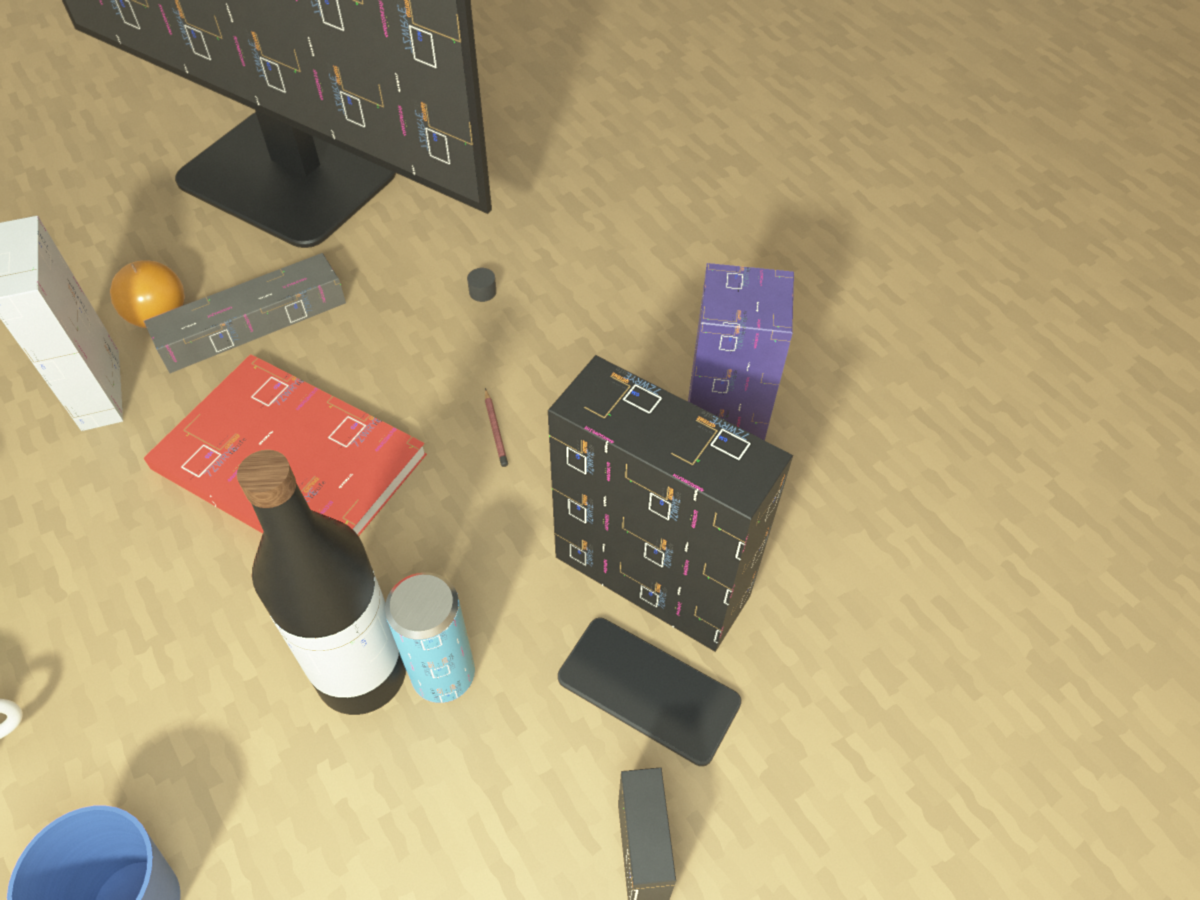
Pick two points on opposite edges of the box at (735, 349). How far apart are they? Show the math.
True size ≈ 7.2 cm
Opposite edges: (696, 344), (785, 356)
Size in pixels = √((785 − 696)² + (356 − 344)²) = 90 px
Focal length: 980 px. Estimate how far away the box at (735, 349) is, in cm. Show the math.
Distance = focal length × true size / size in pixels = 980 × 7.2 / 90 = 78.4 cm
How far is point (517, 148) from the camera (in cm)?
120.5
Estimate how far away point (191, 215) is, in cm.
113.1
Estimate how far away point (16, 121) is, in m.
1.22
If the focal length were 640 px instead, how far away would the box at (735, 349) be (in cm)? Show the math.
Distance = focal length × true size / size in pixels = 640 × 7.2 / 90 = 51.2 cm
